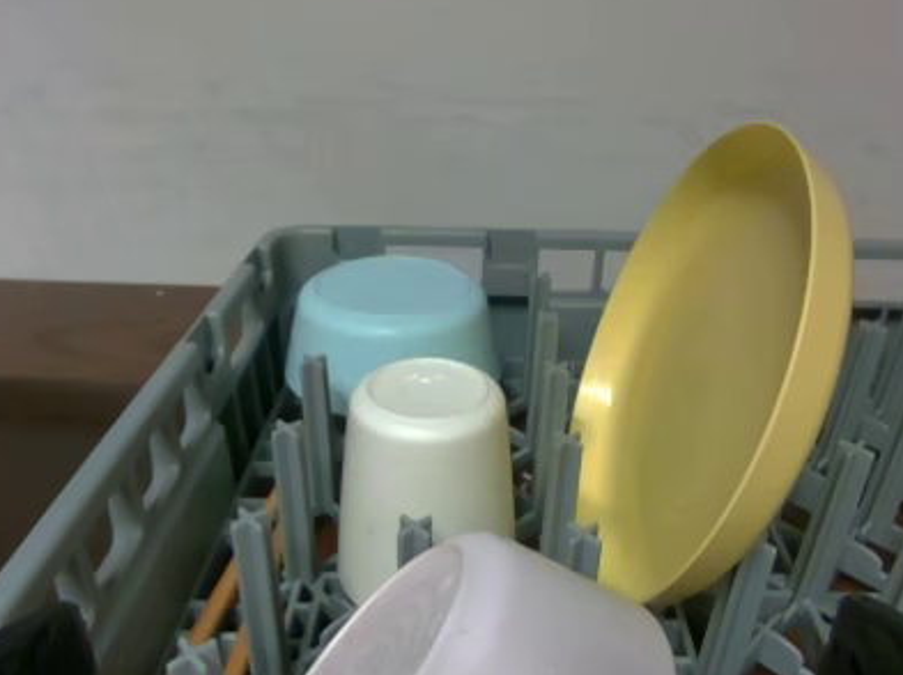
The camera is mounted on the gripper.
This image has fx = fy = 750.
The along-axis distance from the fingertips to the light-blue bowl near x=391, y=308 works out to 27.8 centimetres.
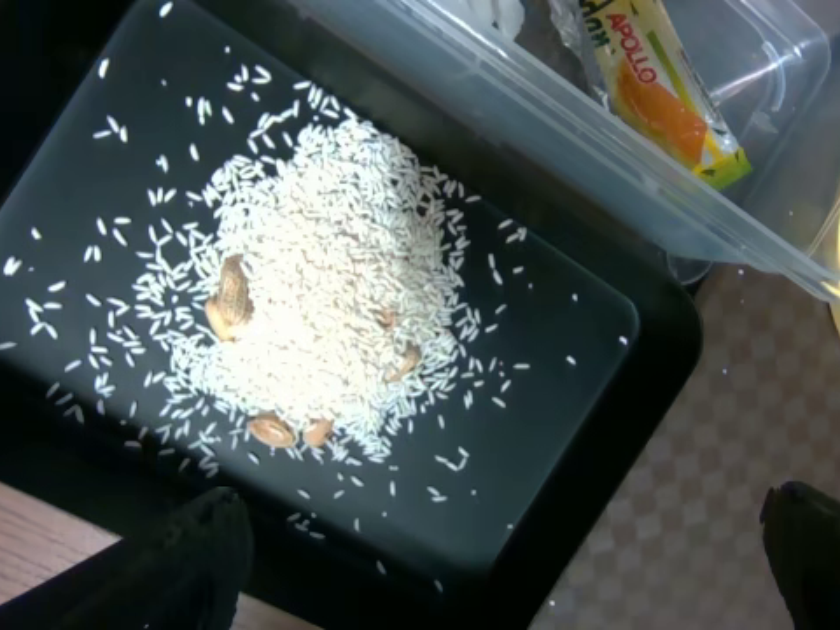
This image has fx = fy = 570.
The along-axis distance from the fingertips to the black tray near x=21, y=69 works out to 14.5 centimetres.
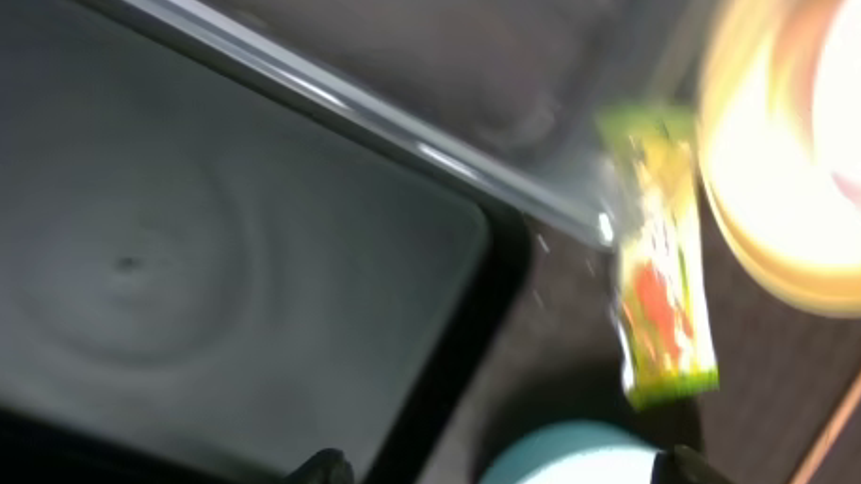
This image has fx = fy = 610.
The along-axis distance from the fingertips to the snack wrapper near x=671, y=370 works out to 16.5 centimetres.
